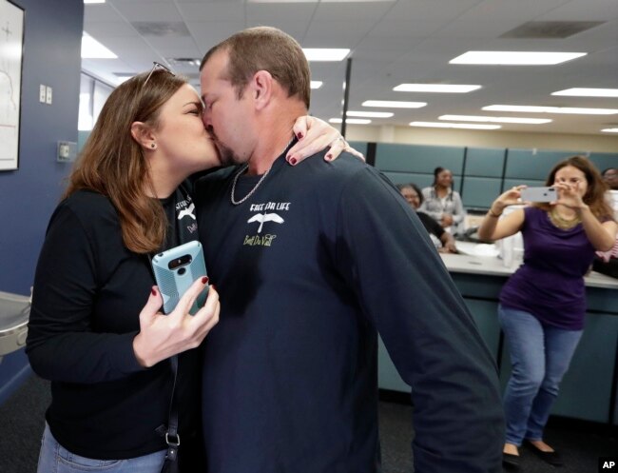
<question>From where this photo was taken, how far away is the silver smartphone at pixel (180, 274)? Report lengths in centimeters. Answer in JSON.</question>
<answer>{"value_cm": 135}</answer>
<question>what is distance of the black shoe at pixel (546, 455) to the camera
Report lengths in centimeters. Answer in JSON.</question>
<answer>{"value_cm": 277}</answer>
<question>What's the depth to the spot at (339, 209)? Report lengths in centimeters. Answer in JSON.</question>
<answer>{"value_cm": 138}</answer>
